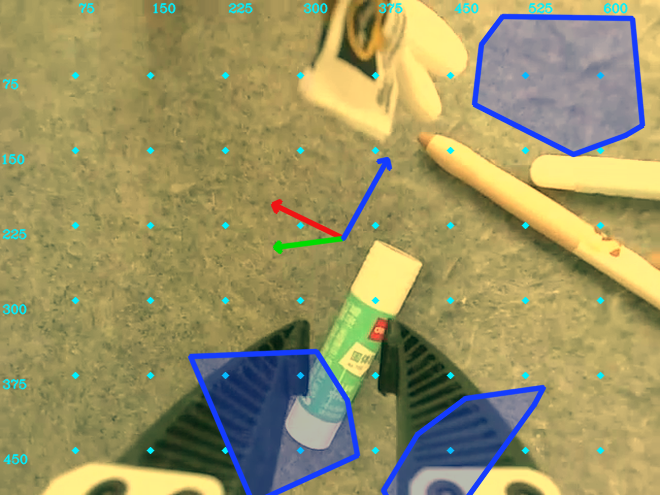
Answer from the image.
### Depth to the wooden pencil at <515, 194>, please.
roughly 6.3 in

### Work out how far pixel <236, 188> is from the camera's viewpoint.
roughly 8.0 in

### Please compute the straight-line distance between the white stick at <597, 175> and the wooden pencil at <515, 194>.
roughly 1.0 in

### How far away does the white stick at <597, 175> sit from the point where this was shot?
roughly 6.0 in

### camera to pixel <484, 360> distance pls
roughly 6.7 in

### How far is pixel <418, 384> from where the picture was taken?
roughly 4.0 in

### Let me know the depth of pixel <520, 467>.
roughly 3.1 in

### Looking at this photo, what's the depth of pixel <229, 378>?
roughly 4.1 in

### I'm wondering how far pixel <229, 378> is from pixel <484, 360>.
roughly 4.1 in

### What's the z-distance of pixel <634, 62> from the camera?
roughly 6.2 in

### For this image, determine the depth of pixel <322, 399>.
roughly 6.7 in

